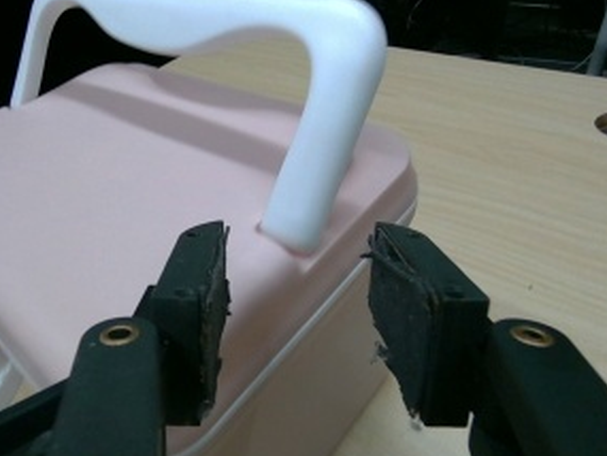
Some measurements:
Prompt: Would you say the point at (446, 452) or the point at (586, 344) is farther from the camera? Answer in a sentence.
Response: The point at (586, 344) is farther.

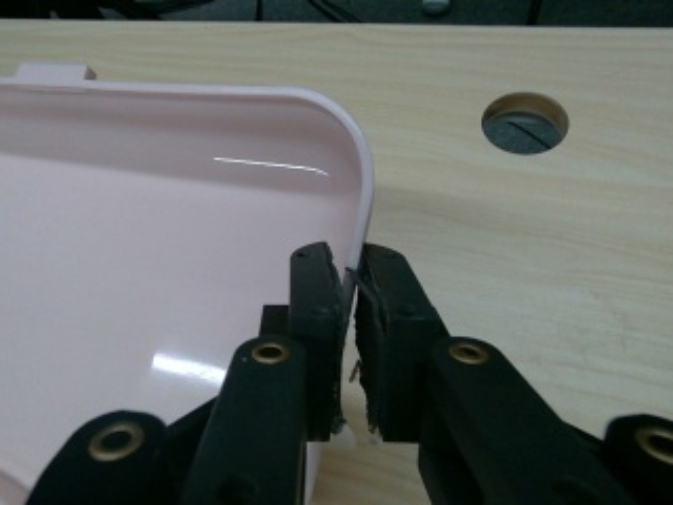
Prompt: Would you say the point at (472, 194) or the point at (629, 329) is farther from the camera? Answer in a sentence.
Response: The point at (472, 194) is farther.

